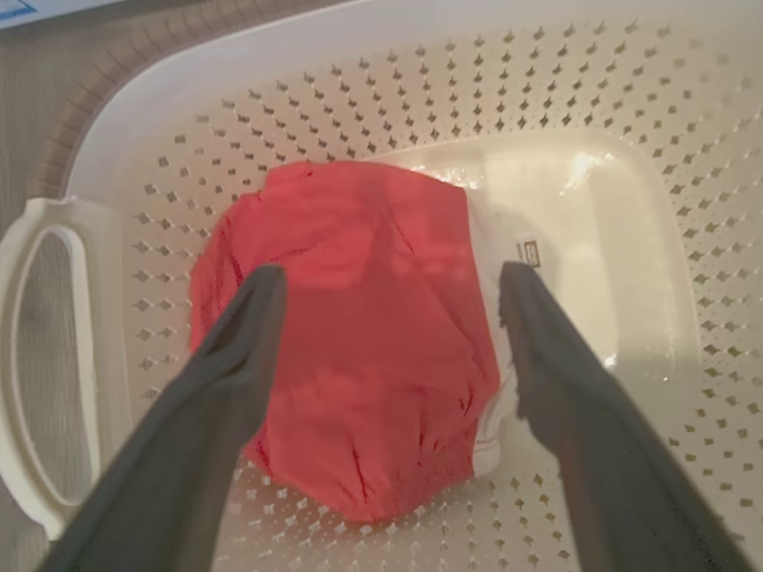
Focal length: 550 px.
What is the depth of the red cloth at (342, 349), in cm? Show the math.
Physical size ≈ 16.9 cm
Opposite edges: (308, 163), (374, 520)
Size in the image = √((374 - 308)² + (520 - 163)²) = 363 px
Distance = focal length · physical size / size in the image = 550 · 16.9 / 363 = 25.6 cm
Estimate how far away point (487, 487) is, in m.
0.30
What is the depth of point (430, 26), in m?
0.21
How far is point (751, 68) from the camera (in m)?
0.20
